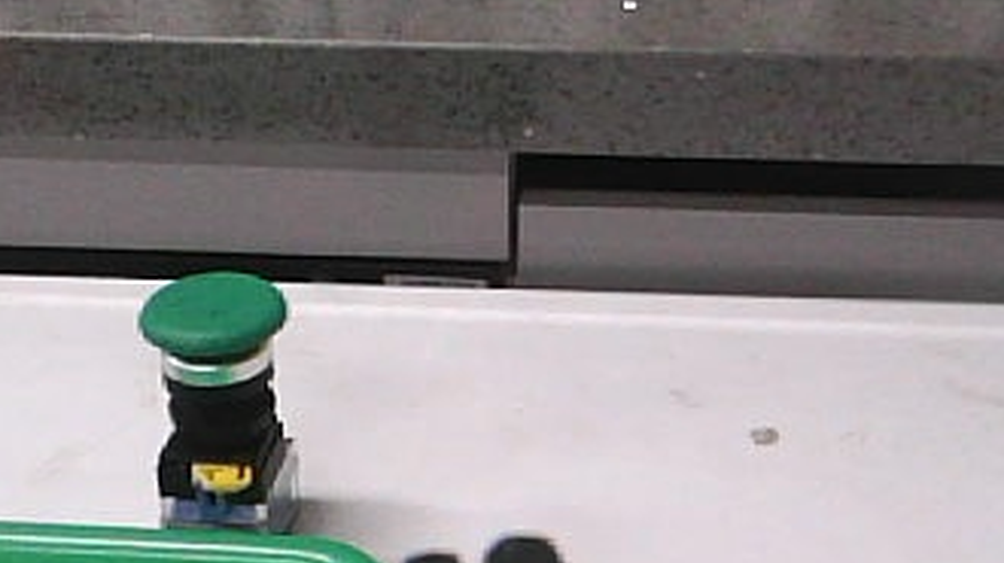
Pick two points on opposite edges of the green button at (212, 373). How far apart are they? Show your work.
Real size ≈ 6.6 cm
Edge pixels: (212, 275), (212, 524)
Size in pixels = 524 - 275 = 249 px
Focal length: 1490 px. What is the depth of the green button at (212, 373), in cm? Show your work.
Distance from the camera = focal length * real size / size in pixels = 1490 * 6.6 / 249 = 39.5 cm
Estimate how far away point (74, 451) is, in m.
0.470
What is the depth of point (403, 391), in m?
0.498
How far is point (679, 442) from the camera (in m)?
0.469
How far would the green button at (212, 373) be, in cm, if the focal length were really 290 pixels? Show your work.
Distance from the camera = focal length * real size / size in pixels = 290 * 6.6 / 249 = 7.7 cm
